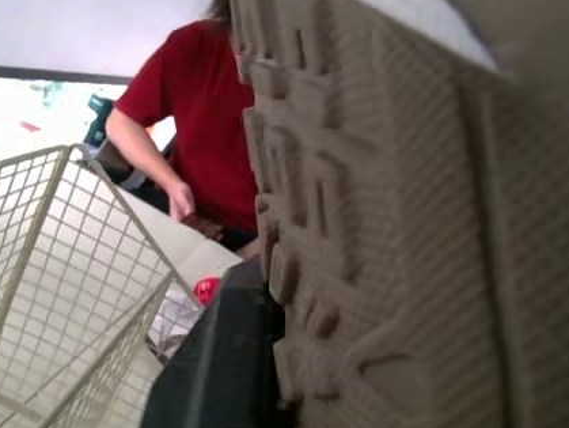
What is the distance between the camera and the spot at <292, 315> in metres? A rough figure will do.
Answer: 0.07 m
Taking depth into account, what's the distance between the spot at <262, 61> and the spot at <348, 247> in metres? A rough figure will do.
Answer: 0.03 m
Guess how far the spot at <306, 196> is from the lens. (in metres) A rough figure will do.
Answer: 0.07 m
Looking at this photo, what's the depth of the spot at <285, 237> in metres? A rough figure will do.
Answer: 0.07 m
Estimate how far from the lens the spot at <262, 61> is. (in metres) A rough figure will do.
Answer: 0.08 m
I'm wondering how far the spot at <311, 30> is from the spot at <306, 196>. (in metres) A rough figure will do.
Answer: 0.02 m
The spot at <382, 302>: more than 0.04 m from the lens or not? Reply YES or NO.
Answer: YES
